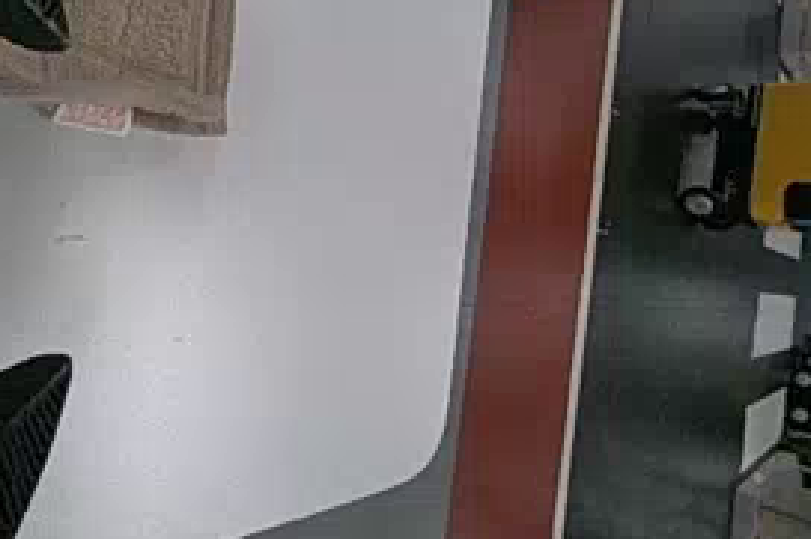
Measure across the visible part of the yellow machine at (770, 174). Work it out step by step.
True span ≈ 73.6 cm
Edges: (767, 226), (776, 83)
Apparent span = sqrt((776 - 767)^2 + (226 - 83)^2) = 143 px
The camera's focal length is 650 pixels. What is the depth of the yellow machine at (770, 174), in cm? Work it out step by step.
Distance = focal length * true span / apparent span = 650 * 73.6 / 143 = 334.5 cm
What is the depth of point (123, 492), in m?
0.269
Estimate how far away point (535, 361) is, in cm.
239.5
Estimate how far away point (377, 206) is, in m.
0.372
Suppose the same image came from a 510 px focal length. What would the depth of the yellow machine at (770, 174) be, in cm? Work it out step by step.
Distance = focal length * true span / apparent span = 510 * 73.6 / 143 = 262.5 cm
